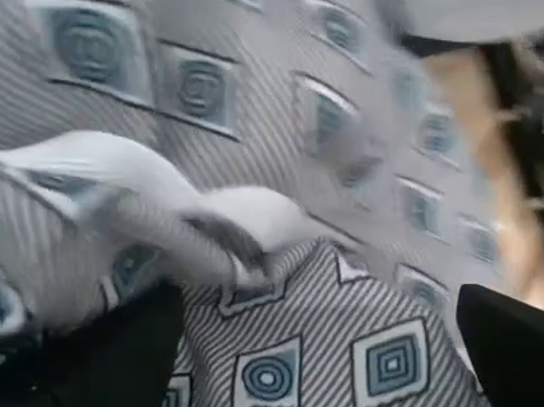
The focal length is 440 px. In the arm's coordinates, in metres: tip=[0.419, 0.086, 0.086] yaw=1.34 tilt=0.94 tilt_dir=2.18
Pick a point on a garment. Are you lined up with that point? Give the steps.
Garment: pixel (89, 70)
Going straight down, the gripper lands at: (327, 304)
Offset right in the picture ~ -0.063 m
Offset up in the picture ~ 0.037 m
Picture right, in the arm's axes = (cos(yaw), sin(yaw)) = (cos(1.34), sin(1.34)) = (0.229, 0.973)
Picture up, in the arm's axes = (-sin(yaw), cos(yaw)) = (-0.973, 0.229)
Move = offset right * picture right + offset up * picture up = -0.063 * (0.229, 0.973) + 0.037 * (-0.973, 0.229) = (-0.050, -0.053) m
Target = tip + move = (0.419, 0.086) + (-0.050, -0.053) = (0.369, 0.033) m
Length of the move = sqrt((-0.050)**2 + (-0.053)**2) = 0.073 m
Lined up (within 0.02 m)? 0.073 >= 0.02, so no
